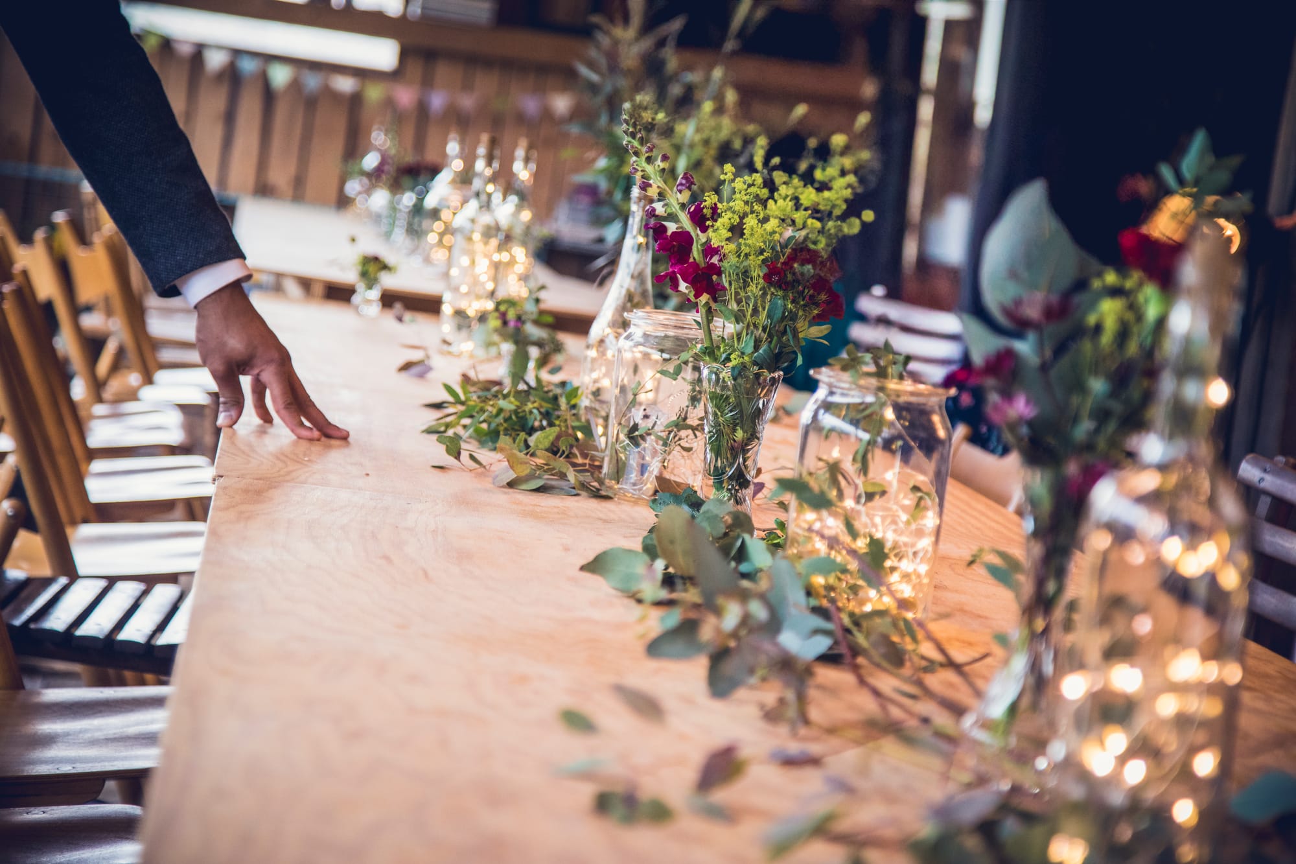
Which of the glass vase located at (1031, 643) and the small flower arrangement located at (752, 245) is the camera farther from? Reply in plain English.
Comparing the small flower arrangement located at (752, 245) and the glass vase located at (1031, 643), the more distant object is the small flower arrangement.
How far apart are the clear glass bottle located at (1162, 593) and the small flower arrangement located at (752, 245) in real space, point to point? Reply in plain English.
Straight-line distance, the clear glass bottle located at (1162, 593) to the small flower arrangement located at (752, 245): 0.49 metres.
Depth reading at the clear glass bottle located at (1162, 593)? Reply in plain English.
The distance between the lens and the clear glass bottle located at (1162, 593) is 0.82 metres.
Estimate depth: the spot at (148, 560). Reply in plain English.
Seen from the camera, the spot at (148, 560) lies at a depth of 1.81 metres.
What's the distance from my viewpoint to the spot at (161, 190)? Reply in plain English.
The distance between the lens and the spot at (161, 190) is 1.47 metres.
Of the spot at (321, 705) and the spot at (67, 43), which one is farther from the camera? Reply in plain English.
Measured from the camera, the farther of the spot at (67, 43) and the spot at (321, 705) is the spot at (67, 43).
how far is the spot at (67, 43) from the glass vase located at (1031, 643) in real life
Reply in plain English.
As the crow flies, the glass vase located at (1031, 643) to the spot at (67, 43) is 0.95 metres.
